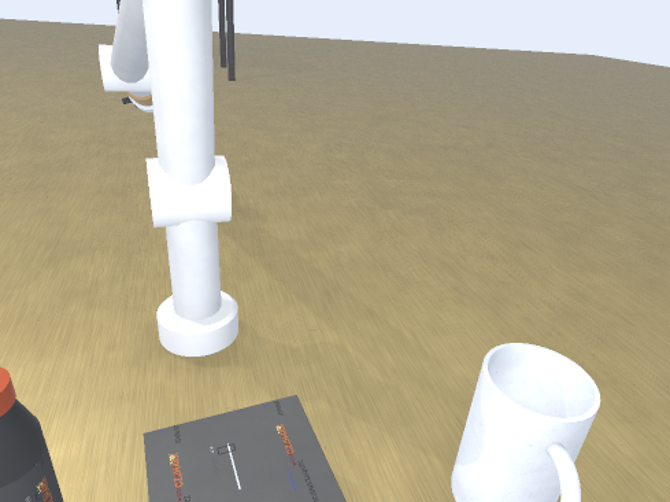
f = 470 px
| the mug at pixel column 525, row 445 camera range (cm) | 28 |
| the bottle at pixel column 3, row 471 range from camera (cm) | 24 |
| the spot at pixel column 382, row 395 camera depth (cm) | 43 |
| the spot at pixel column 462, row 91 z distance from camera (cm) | 212 |
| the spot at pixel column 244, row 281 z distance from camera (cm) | 58 |
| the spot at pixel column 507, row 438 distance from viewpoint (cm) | 28 |
